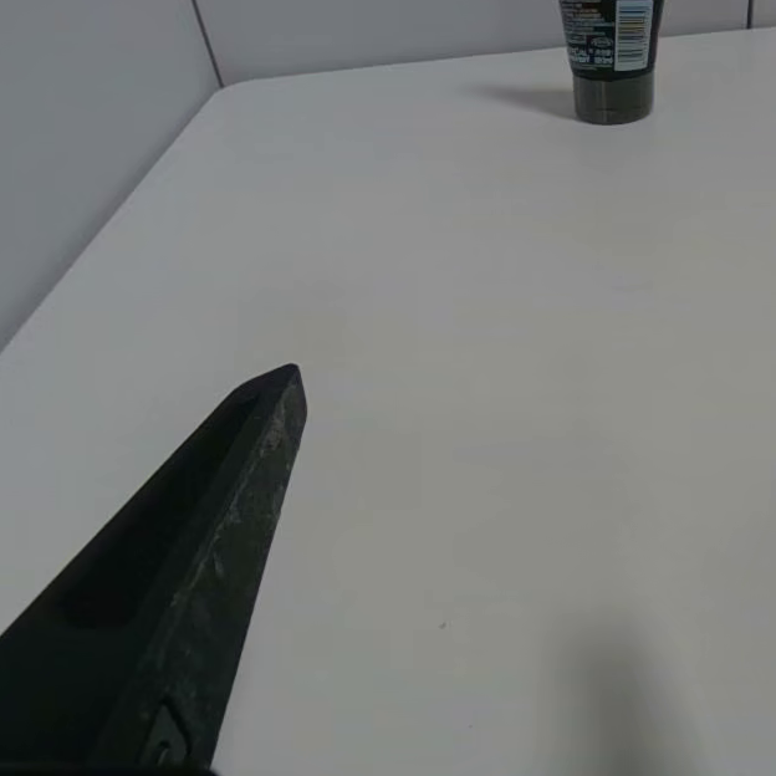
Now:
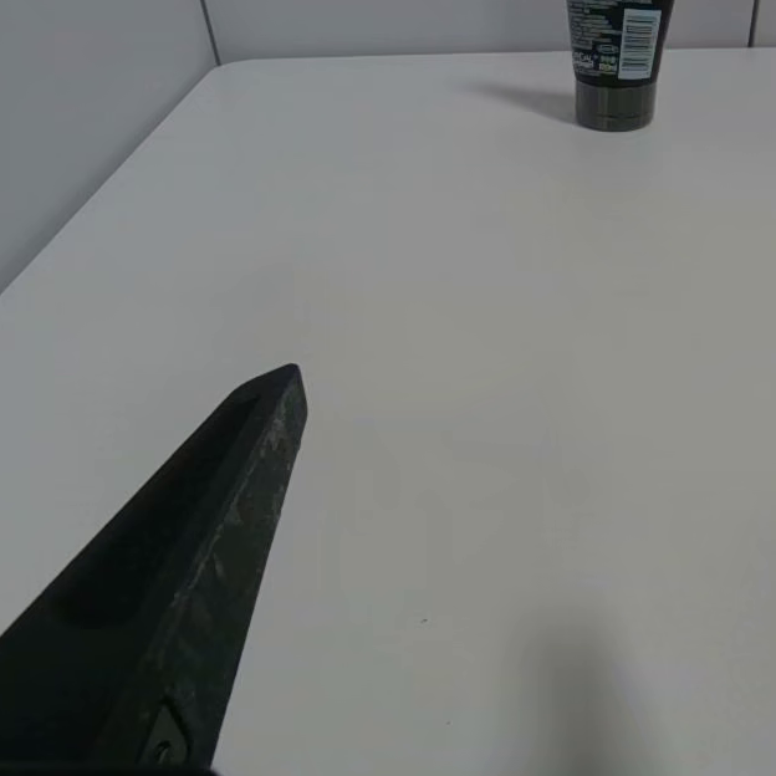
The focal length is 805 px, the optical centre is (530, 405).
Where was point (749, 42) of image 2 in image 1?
[748, 24]
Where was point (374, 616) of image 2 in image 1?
[394, 623]
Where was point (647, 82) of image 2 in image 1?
[644, 73]
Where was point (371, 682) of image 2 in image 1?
[393, 689]
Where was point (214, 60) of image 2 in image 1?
[217, 82]
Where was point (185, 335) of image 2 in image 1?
[199, 356]
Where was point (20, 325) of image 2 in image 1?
[40, 357]
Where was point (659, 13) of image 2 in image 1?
[651, 1]
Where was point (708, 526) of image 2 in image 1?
[723, 515]
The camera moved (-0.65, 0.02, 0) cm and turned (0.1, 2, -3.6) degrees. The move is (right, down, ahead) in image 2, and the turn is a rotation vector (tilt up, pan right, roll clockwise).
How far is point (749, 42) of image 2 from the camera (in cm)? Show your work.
In image 1: (748, 24)
Lens distortion: small
Without the rotation = (748, 24) rotated by (-0.1, -2, 3.6) degrees = (741, 43)
Parallax in x = 741 - 749 = -8 px, too small to triangulate
Depth ~ 59.9 cm
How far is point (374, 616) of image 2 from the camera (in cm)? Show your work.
In image 1: (394, 623)
Lens distortion: small
Without the rotation = (394, 623) rotated by (-0.1, -2, 3.6) degrees = (351, 616)
Parallax in x = 351 - 374 = -23 px
Pixels from centre = 351 - 530 = -179 px
Depth = (focal length * move right - pixels from centre * move ahead) / parallax = (805 * (-0.65) - (-179) * 0) / (-23) = (-523.25 - 0) / (-23) = -523.25 / (-23) = 22.8 cm
